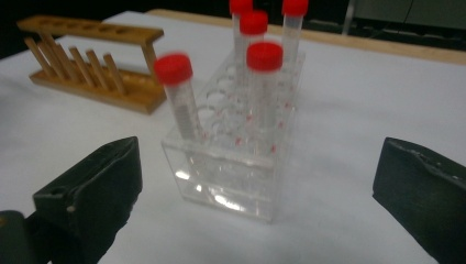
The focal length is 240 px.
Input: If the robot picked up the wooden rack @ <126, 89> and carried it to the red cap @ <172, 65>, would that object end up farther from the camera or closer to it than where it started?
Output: Closer
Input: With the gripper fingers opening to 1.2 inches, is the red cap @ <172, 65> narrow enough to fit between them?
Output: Yes
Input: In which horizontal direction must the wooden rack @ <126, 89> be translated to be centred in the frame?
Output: Right
